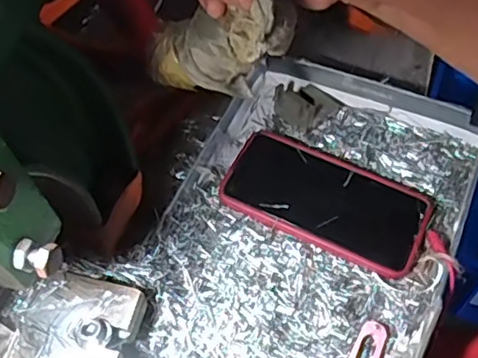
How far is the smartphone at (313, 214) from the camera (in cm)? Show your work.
Opposite edges: (234, 160), (423, 244)
True size across the line of sight ≈ 16.5 cm
Apparent size = √((423 − 234)² + (244 − 160)²) = 207 px
Focal length ≈ 580 px
Distance = focal length × true size / apparent size = 580 × 16.5 / 207 = 46.2 cm
